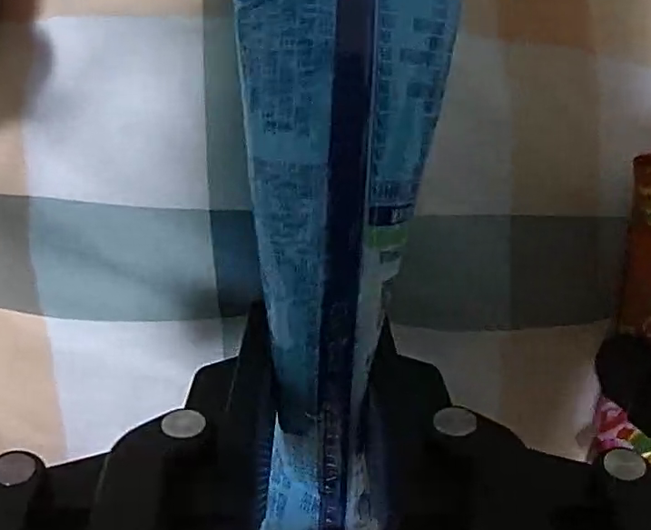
Could you estimate how far the surface at (148,328) is from the camera?
Answer: 5.3 inches
Is the surface at (624,155) or the surface at (69,176) the nearer one?
Answer: the surface at (69,176)
From the camera's point of view, is the surface at (191,462) or the surface at (446,348) farther away?
Answer: the surface at (446,348)
How far is the surface at (618,123) to the surface at (203,465)?
Answer: 5.5 inches
